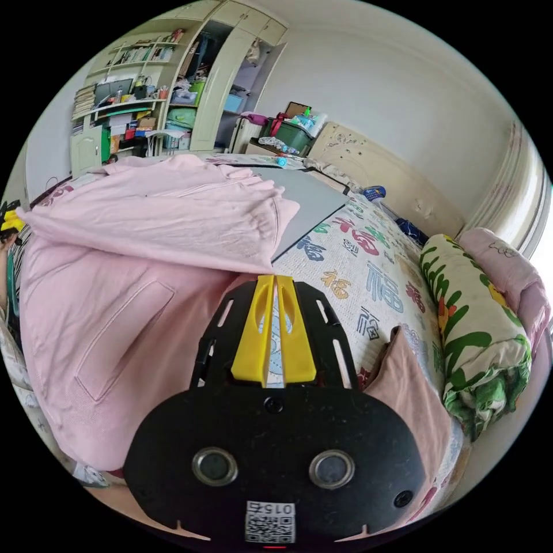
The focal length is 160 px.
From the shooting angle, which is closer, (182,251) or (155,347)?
(155,347)

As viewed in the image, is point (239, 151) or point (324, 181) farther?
point (239, 151)

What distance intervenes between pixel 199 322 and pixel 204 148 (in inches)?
133.06

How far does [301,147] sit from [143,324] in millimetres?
2691

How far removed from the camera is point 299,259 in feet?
1.244

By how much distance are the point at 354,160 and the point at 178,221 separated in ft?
7.945

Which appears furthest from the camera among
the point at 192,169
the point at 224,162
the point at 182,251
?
the point at 224,162

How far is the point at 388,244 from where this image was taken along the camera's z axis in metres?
0.791

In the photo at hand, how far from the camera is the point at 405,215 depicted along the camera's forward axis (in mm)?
1652

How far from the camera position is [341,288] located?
1.207 ft

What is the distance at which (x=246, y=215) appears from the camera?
0.362 meters

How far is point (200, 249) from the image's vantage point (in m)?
0.243

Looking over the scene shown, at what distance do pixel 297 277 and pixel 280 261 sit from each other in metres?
0.053

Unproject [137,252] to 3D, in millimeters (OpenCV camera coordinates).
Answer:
(-207, -42, 192)

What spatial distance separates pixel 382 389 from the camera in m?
0.184

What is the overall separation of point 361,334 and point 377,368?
7.9 cm

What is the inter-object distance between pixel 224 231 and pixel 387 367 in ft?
1.273

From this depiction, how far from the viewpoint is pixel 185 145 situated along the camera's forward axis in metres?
1.943

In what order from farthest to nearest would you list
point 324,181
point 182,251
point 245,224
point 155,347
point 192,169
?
point 324,181 > point 192,169 > point 245,224 > point 182,251 > point 155,347

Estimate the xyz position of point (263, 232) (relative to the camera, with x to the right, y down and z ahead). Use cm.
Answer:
(-2.3, -9.7, 32.2)

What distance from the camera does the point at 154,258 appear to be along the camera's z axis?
0.655 ft

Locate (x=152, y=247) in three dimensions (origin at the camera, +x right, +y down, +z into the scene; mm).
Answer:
(-190, -51, 209)

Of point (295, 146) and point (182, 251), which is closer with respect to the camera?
point (182, 251)
